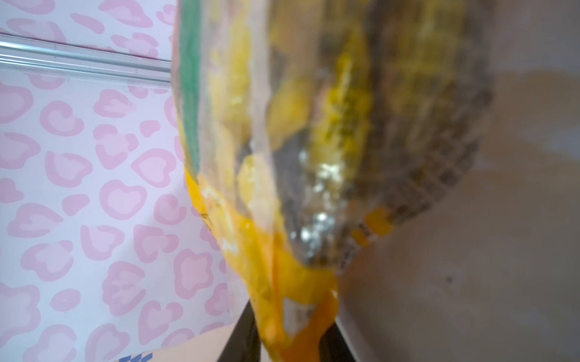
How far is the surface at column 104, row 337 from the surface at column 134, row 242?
About 6.0 inches.
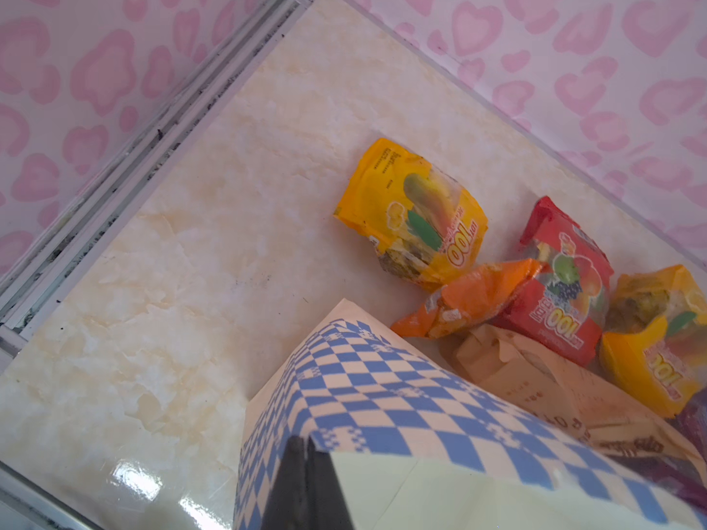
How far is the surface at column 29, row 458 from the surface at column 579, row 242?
About 26.2 inches.
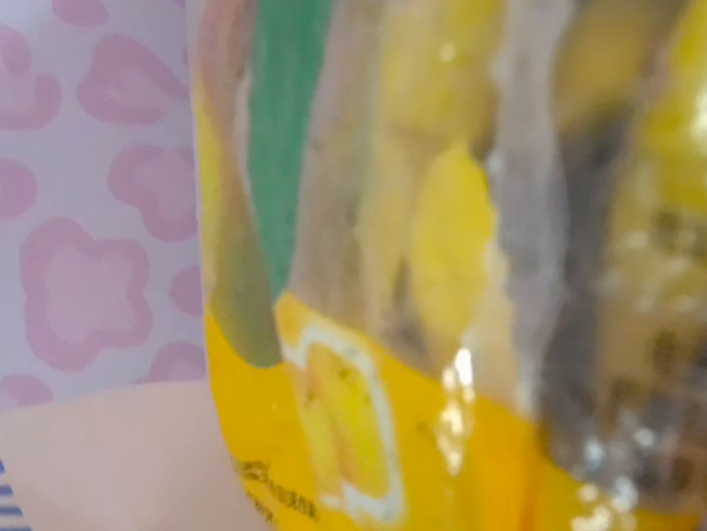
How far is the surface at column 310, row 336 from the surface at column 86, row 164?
About 17.3 inches.
